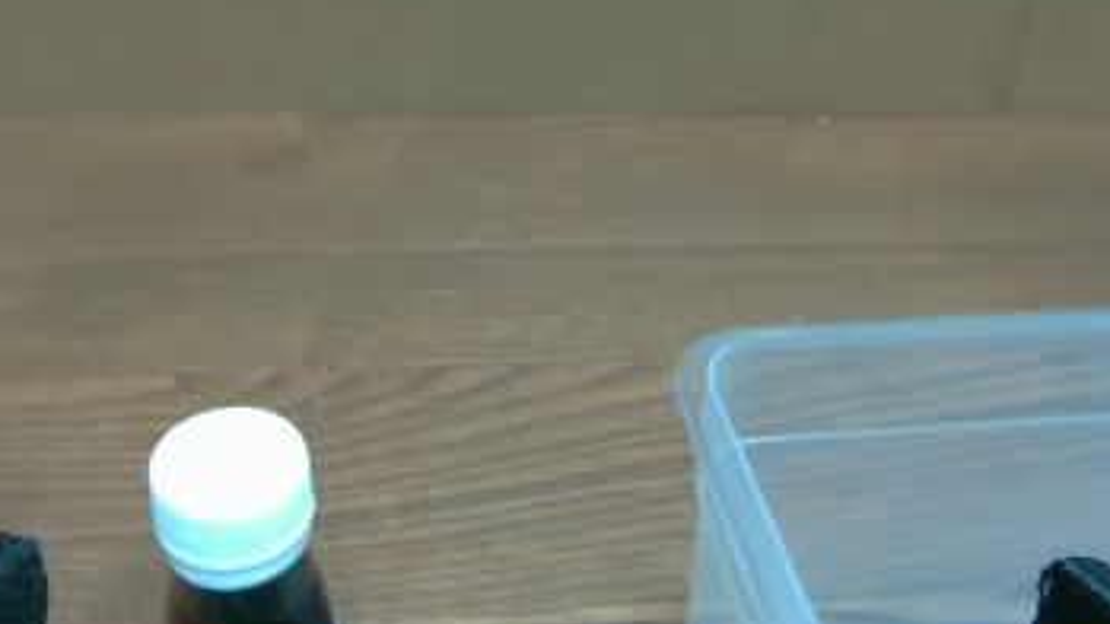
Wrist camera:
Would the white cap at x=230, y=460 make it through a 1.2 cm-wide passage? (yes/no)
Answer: No.
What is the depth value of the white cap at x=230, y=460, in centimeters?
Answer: 19.1 cm.
